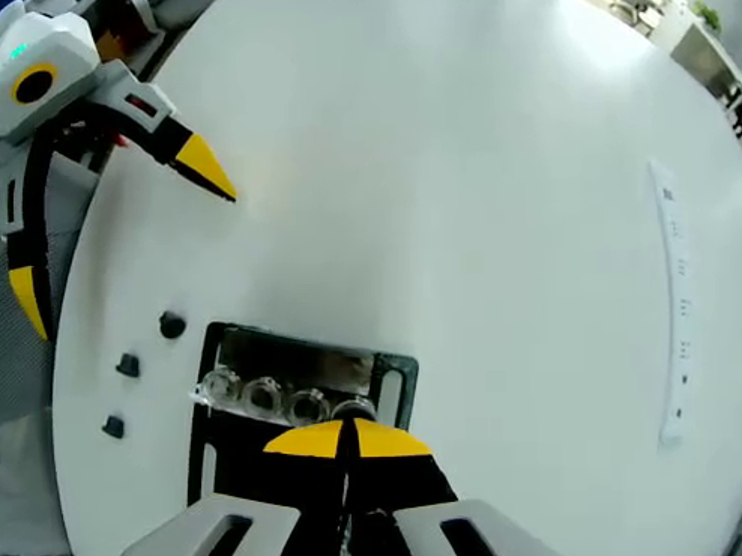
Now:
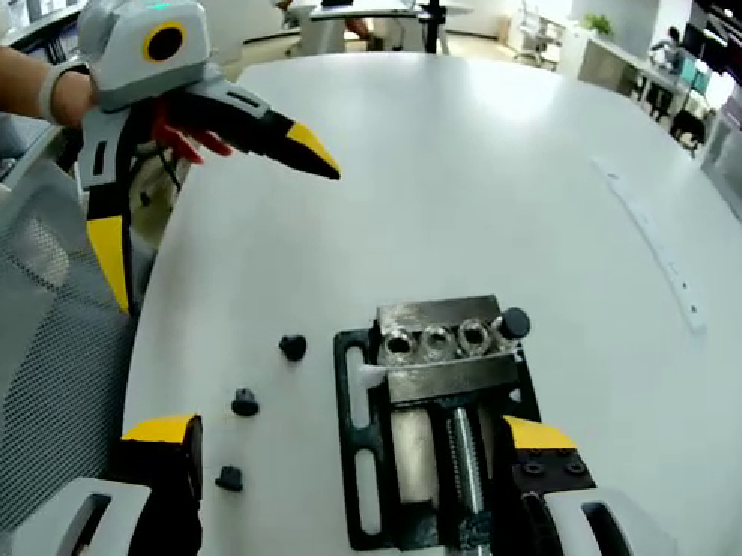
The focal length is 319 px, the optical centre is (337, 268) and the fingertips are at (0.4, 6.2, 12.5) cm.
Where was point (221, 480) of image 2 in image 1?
[107, 427]
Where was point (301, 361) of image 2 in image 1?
[177, 339]
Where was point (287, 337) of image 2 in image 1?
[167, 315]
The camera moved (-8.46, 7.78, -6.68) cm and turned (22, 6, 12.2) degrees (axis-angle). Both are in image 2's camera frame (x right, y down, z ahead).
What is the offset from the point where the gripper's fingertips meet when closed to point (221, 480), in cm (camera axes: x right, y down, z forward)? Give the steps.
Same point in image 1: (107, 427)
Lens distortion: too large to triangulate
Depth by eye ≈ 15.8 cm
Right of the camera ≈ -7.2 cm
Down from the camera ≈ 13.2 cm
Offset = (right, down, depth) - fingertips = (-7.2, 13.2, 15.8) - (0.4, 6.2, 12.5) = (-7.6, 7.0, 3.3) cm
Would closing now pinch that exact spot? no
